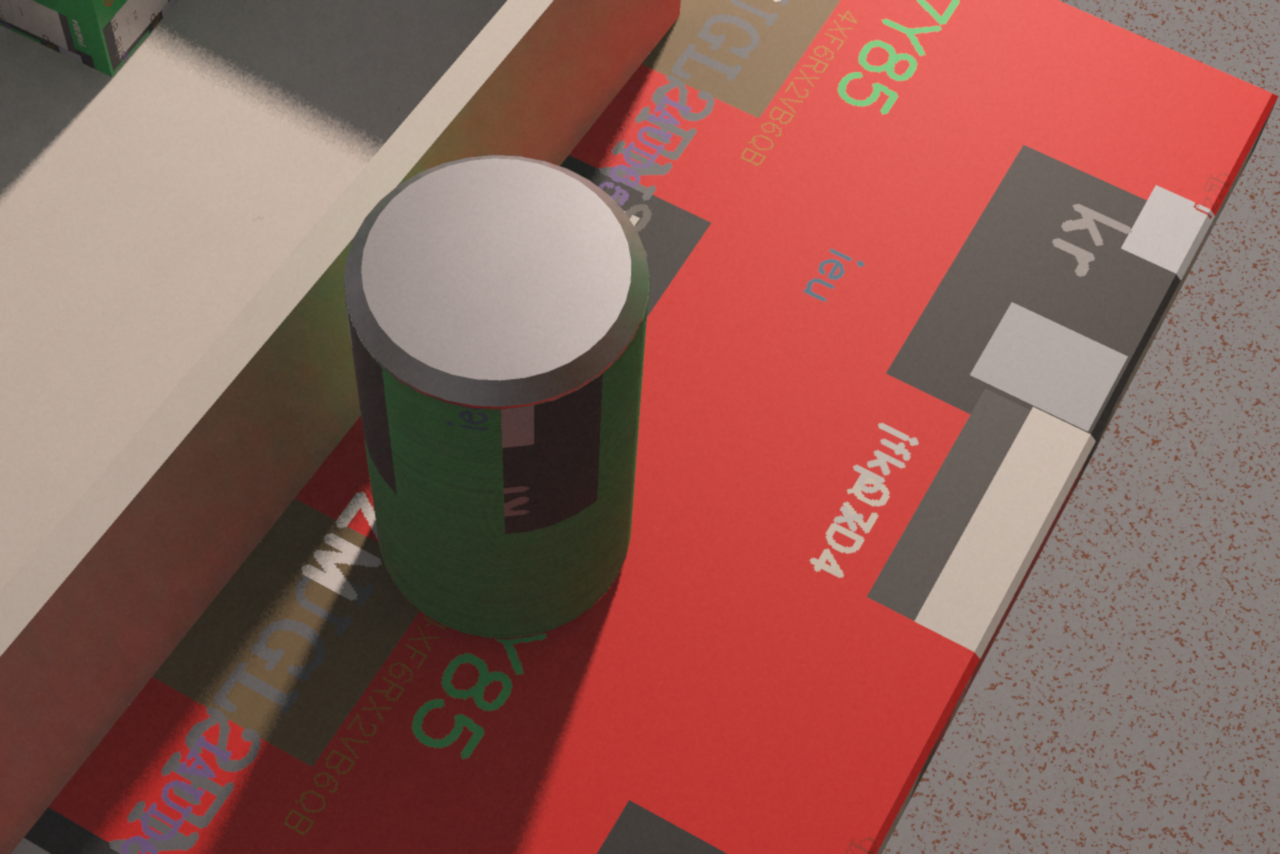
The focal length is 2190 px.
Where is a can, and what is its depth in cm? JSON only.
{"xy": [499, 389], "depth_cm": 45.7}
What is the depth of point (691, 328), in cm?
61.1
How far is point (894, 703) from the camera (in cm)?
55.6
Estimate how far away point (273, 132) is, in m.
0.637
